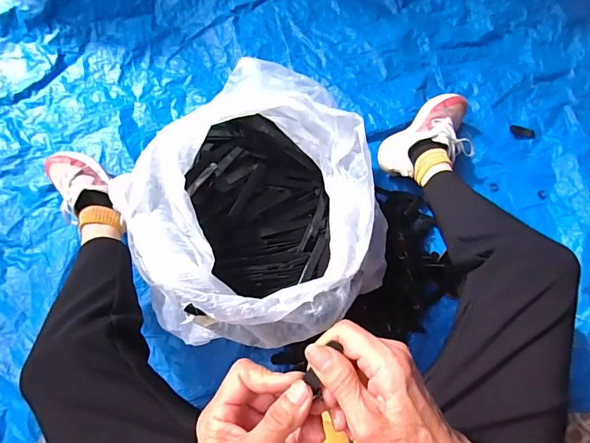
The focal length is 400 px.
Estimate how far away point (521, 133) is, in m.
0.932
